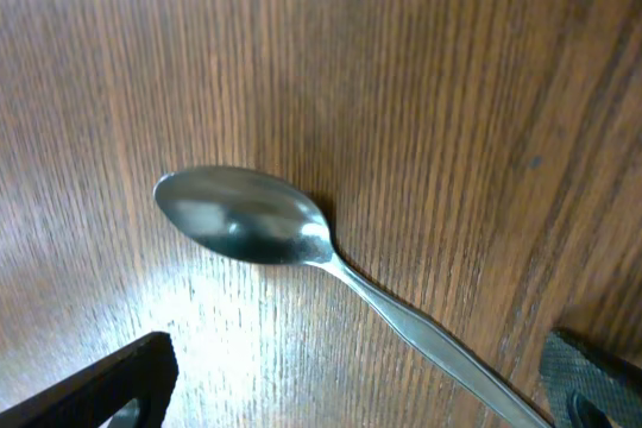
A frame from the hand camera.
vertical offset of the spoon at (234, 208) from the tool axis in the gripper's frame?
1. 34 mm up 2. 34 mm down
1
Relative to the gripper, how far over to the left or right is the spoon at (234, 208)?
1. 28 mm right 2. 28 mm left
2
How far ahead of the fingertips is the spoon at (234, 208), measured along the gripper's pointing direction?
10 mm
